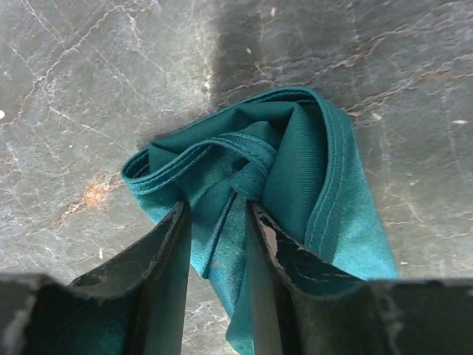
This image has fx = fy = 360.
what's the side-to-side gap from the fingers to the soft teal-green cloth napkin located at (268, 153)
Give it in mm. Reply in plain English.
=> The lateral shift required before the jaws line up with the soft teal-green cloth napkin located at (268, 153) is 19 mm to the right.
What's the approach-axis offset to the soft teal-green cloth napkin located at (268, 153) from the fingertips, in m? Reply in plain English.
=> In the pointing direction, the distance still to close between the jaws and the soft teal-green cloth napkin located at (268, 153) is 0.005 m.
